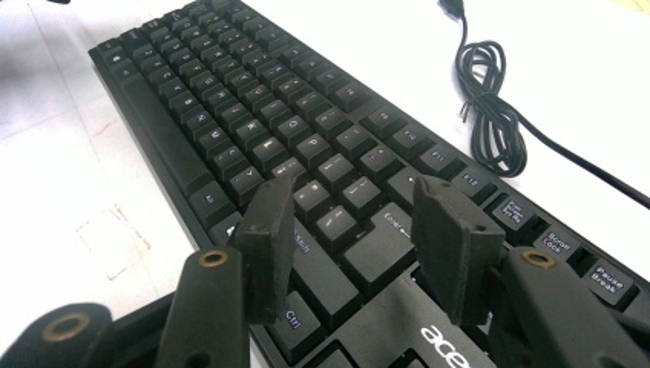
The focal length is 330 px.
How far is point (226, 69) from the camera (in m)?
0.22
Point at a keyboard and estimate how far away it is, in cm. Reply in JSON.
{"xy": [247, 112], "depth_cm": 19.3}
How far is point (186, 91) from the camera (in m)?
0.21
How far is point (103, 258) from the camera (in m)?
0.17
